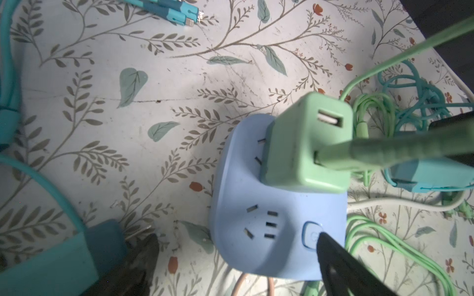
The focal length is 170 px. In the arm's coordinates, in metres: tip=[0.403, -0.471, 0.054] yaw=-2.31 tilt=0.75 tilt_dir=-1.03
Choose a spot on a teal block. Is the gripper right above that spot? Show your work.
Teal block: at (51, 261)
Spot straight below the gripper: (233, 241)
Gap right in the picture ≈ -0.085 m
Gap up in the picture ≈ -0.002 m
Picture right, in the arm's axes = (cos(yaw), sin(yaw)) = (cos(-2.31), sin(-2.31)) = (-0.674, -0.739)
Picture up, in the arm's axes = (-sin(yaw), cos(yaw)) = (0.739, -0.674)
Move = gap right · picture right + gap up · picture up = -0.085 · (-0.674, -0.739) + (-0.002) · (0.739, -0.674) = (0.056, 0.064) m
Target = tip + move = (0.403, -0.471) + (0.056, 0.064) = (0.459, -0.407) m
Distance to move = √(0.056² + 0.064²) = 0.085 m
Lined up (within 0.02 m)? 0.085 ≥ 0.02, so no
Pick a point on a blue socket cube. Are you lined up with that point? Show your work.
Blue socket cube: at (269, 220)
Spot straight below the gripper: (233, 241)
Gap right in the picture ≈ 0.023 m
Gap up in the picture ≈ 0.010 m
Picture right, in the arm's axes = (cos(yaw), sin(yaw)) = (cos(-2.31), sin(-2.31)) = (-0.674, -0.739)
Picture up, in the arm's axes = (-sin(yaw), cos(yaw)) = (0.739, -0.674)
Move = gap right · picture right + gap up · picture up = 0.023 · (-0.674, -0.739) + 0.010 · (0.739, -0.674) = (-0.008, -0.024) m
Target = tip + move = (0.403, -0.471) + (-0.008, -0.024) = (0.395, -0.495) m
Distance to move = √((-0.008)² + (-0.024)²) = 0.025 m
Lined up (within 0.02 m)? 0.025 ≥ 0.02, so no
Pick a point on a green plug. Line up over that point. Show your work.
Green plug: at (302, 143)
Spot straight below the gripper: (233, 241)
Gap right in the picture ≈ 0.016 m
Gap up in the picture ≈ 0.045 m
Picture right, in the arm's axes = (cos(yaw), sin(yaw)) = (cos(-2.31), sin(-2.31)) = (-0.674, -0.739)
Picture up, in the arm's axes = (-sin(yaw), cos(yaw)) = (0.739, -0.674)
Move = gap right · picture right + gap up · picture up = 0.016 · (-0.674, -0.739) + 0.045 · (0.739, -0.674) = (0.022, -0.042) m
Target = tip + move = (0.403, -0.471) + (0.022, -0.042) = (0.425, -0.513) m
Distance to move = √(0.022² + (-0.042)²) = 0.047 m
Lined up before moving (within 0.02 m)? 0.047 ≥ 0.02, so no
